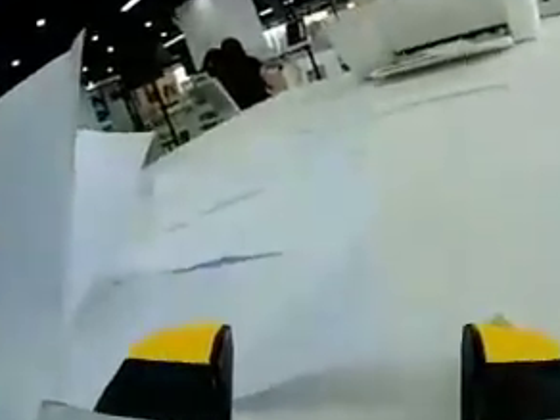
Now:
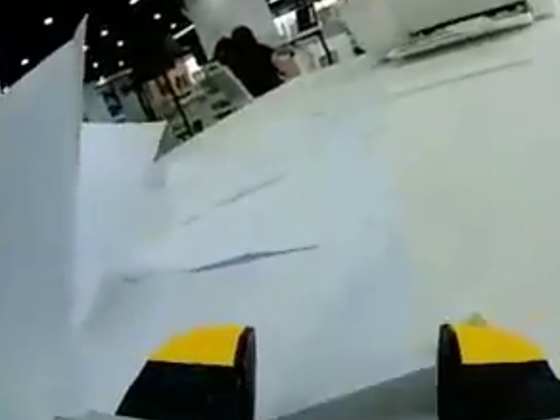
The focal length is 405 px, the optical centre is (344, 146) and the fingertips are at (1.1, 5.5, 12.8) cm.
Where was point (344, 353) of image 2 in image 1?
[313, 353]
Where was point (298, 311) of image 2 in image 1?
[274, 313]
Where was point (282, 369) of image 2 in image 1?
[255, 367]
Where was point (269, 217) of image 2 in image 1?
[251, 225]
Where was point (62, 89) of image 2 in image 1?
[58, 98]
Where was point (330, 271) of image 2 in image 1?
[308, 276]
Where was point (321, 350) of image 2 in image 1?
[289, 347]
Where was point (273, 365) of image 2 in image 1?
[246, 359]
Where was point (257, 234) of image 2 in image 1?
[239, 241]
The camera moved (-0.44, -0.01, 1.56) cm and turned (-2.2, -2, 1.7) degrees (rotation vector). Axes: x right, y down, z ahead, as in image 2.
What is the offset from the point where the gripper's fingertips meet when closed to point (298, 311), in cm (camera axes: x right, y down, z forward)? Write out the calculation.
Match in image 1: (274, 313)
Lens distortion: too large to triangulate
Estimated depth ≈ 16.7 cm
Right of the camera ≈ -2.0 cm
Down from the camera ≈ 7.3 cm
Offset = (right, down, depth) - fingertips = (-2.0, 7.3, 16.7) - (1.1, 5.5, 12.8) = (-3.1, 1.8, 3.9) cm
If I closed now, would that point be between the fingertips? no
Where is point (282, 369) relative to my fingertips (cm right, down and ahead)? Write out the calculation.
Match in image 1: (255, 367)
Lens distortion: too large to triangulate
Estimated depth ≈ 13.5 cm
Right of the camera ≈ -2.3 cm
Down from the camera ≈ 8.4 cm
Offset = (right, down, depth) - fingertips = (-2.3, 8.4, 13.5) - (1.1, 5.5, 12.8) = (-3.4, 2.9, 0.7) cm
If I closed now, would that point be between the fingertips? no
